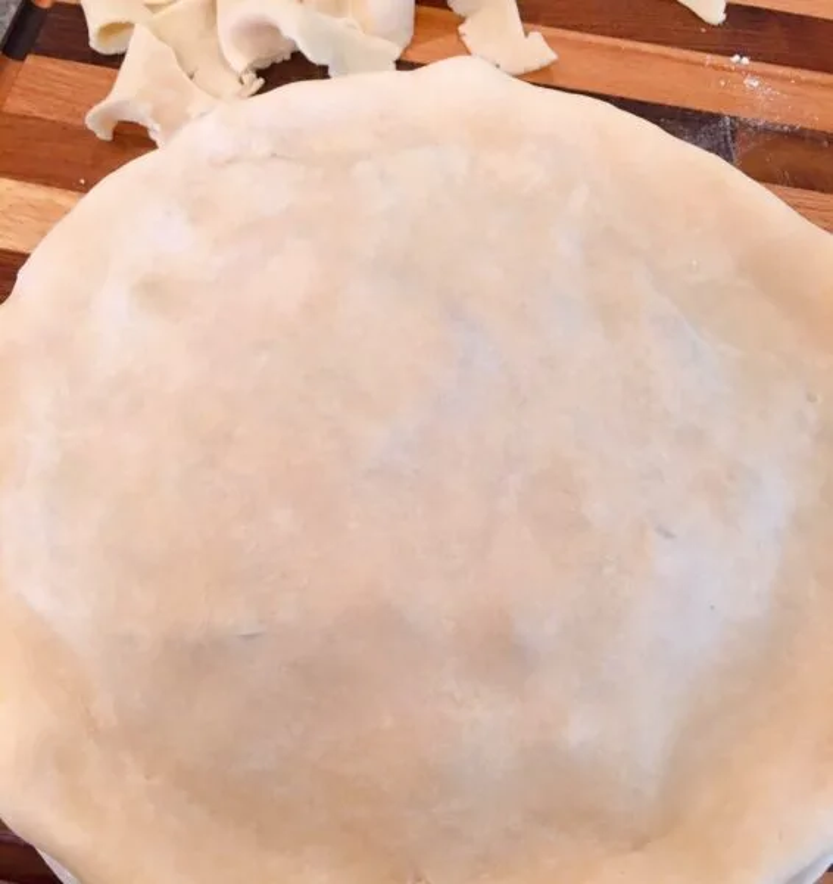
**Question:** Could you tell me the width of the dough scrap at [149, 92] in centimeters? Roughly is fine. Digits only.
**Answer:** 4

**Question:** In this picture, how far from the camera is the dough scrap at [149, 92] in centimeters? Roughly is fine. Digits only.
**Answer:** 60

